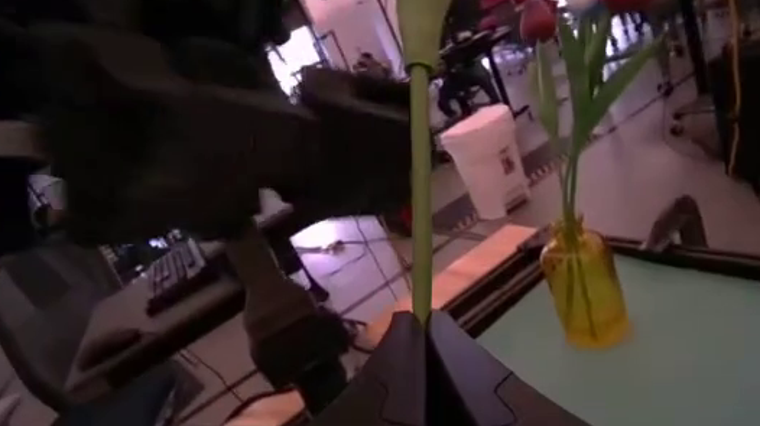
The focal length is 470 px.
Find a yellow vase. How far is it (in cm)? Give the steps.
Location: (578, 262)
Opposite edges: (564, 222), (606, 345)
Apparent span = sqrt((606 - 564)**2 + (345 - 222)**2) = 130 px
Physical span ~ 12.3 cm
Distance = focal length * physical span / apparent span = 470 * 12.3 / 130 = 44.5 cm
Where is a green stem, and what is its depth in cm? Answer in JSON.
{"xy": [418, 70], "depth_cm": 11.4}
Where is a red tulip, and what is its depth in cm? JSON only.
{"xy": [539, 19], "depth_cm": 44.1}
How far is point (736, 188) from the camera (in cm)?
216.0
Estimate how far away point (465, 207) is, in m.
3.49
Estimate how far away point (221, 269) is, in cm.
97.3
